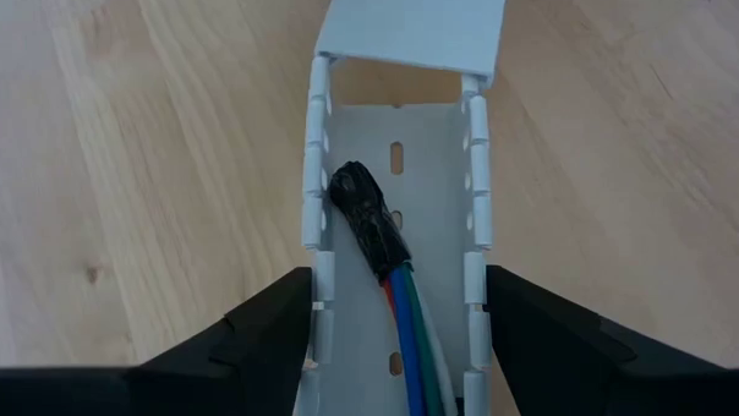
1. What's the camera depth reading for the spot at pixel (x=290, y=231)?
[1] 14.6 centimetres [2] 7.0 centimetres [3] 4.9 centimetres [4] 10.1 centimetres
1
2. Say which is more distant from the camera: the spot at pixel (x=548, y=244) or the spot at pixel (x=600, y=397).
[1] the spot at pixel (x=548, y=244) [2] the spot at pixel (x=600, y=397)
1
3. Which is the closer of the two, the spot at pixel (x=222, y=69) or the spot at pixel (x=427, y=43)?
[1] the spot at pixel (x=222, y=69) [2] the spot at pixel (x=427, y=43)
2
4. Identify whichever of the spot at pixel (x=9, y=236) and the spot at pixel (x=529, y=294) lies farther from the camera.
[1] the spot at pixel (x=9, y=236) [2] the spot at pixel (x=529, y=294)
1
